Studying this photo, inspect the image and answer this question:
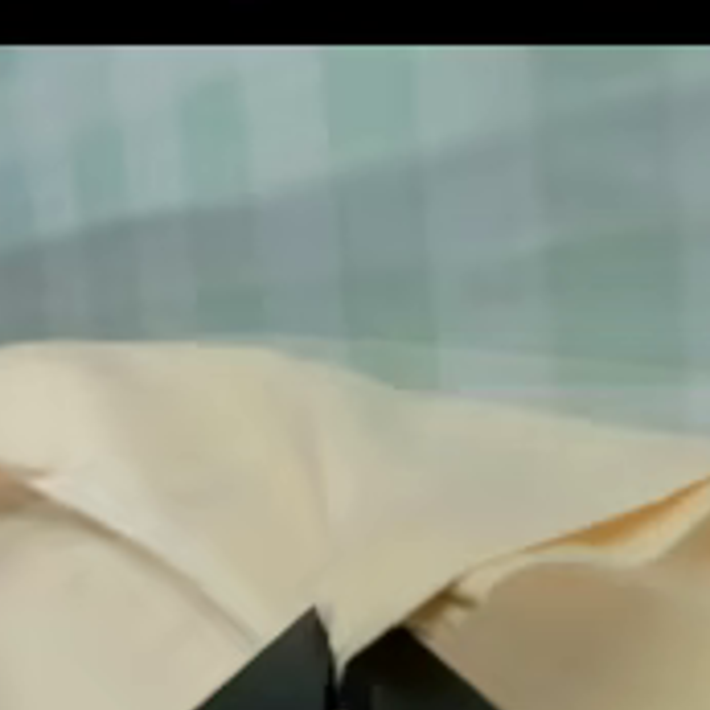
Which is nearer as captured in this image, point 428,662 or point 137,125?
point 428,662

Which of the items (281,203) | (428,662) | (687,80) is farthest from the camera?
(281,203)

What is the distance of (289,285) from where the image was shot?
13.05 inches

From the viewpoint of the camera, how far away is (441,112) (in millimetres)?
284

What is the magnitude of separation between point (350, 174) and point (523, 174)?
0.213 feet

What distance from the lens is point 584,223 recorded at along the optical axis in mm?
253

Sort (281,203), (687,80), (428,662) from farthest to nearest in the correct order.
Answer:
1. (281,203)
2. (687,80)
3. (428,662)

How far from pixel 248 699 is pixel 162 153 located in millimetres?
280

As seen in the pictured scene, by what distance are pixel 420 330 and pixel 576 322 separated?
0.054 m

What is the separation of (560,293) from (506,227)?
26mm

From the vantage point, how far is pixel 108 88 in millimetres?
397

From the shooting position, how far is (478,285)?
0.908 ft

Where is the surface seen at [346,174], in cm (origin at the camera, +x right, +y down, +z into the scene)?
(-0.3, -5.8, 31.0)

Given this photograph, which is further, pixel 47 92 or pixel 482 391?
pixel 47 92

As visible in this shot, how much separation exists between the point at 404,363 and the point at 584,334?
0.065m

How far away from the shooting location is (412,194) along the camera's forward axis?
0.960 ft

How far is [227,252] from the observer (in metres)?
0.354

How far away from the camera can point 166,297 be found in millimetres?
382

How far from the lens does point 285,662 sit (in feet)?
0.500

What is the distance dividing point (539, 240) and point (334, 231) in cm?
7.8

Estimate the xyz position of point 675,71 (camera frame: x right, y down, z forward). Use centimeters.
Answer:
(7.7, -6.8, 23.6)

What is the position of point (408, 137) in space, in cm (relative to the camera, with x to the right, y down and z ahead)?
(1.6, -6.6, 29.3)

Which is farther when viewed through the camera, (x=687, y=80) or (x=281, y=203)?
(x=281, y=203)
